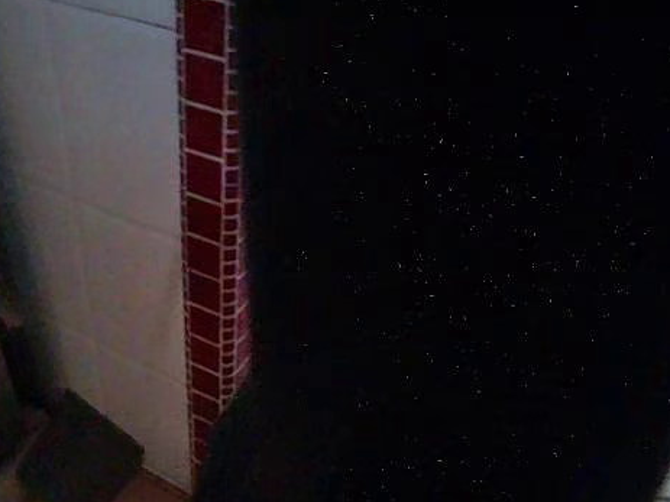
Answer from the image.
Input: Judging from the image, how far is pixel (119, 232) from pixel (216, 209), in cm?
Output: ~18.0 centimetres
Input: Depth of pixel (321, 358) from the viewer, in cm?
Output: ~6.1 centimetres
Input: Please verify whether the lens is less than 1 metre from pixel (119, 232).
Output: yes
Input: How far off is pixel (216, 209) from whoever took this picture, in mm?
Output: ~613 millimetres
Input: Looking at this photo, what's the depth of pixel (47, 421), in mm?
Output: ~929 millimetres
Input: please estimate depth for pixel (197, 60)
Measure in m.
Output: ~0.551 metres
